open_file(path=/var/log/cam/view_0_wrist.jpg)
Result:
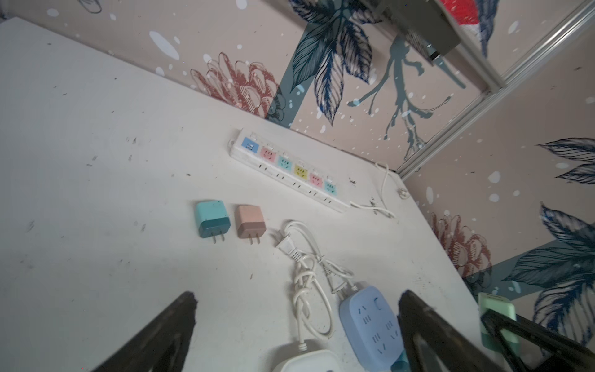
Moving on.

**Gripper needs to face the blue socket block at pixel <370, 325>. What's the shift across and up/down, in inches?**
4.7 to the right, 9.9 down

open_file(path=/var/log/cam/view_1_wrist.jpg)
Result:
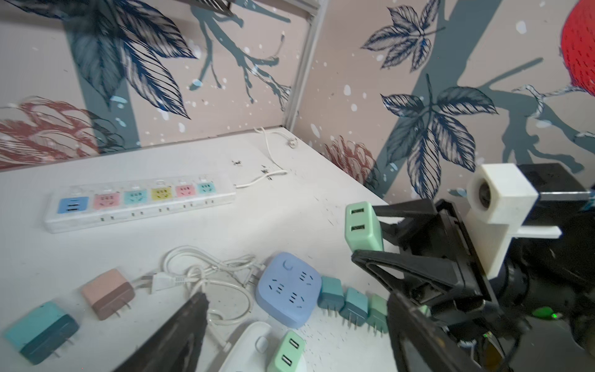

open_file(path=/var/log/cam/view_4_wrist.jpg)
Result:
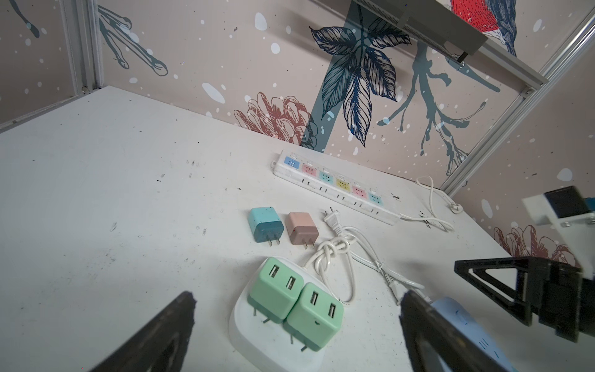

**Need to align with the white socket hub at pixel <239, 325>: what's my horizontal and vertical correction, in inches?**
2.0 to the left, 4.3 down

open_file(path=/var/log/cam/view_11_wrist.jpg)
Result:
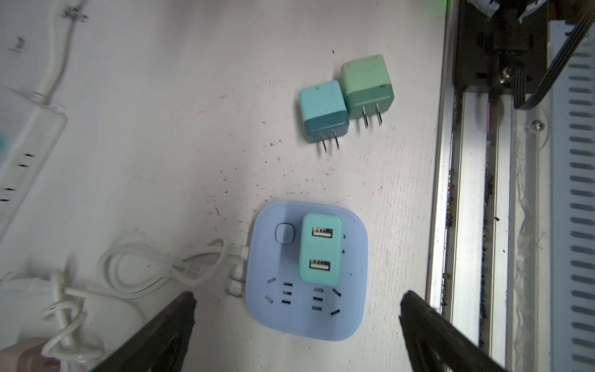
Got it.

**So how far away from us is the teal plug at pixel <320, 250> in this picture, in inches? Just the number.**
5.0

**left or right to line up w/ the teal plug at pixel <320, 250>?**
right

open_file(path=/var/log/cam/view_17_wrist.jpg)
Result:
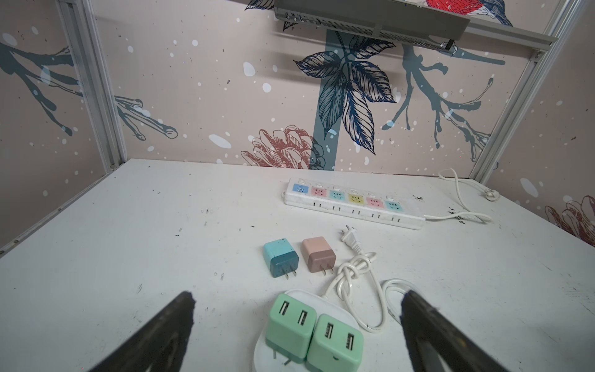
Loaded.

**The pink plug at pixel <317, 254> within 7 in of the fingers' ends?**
no

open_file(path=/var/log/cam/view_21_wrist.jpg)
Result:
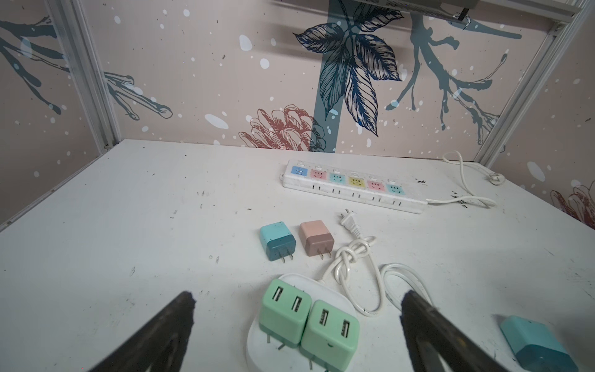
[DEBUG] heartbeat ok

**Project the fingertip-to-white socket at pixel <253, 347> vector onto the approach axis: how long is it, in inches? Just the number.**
1.8

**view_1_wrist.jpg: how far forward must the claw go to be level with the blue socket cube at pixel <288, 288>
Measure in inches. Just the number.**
6.9

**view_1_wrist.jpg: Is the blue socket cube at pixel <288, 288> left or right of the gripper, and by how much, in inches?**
0.4 to the left

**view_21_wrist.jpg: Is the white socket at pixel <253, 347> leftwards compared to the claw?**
yes

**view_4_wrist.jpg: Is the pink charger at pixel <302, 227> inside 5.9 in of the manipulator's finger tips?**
no

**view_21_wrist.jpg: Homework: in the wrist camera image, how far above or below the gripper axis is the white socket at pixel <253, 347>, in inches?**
4.8 down

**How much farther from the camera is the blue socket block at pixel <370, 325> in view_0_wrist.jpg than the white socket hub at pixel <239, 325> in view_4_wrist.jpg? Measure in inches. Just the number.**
5.4

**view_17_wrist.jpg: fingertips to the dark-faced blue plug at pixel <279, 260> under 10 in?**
yes

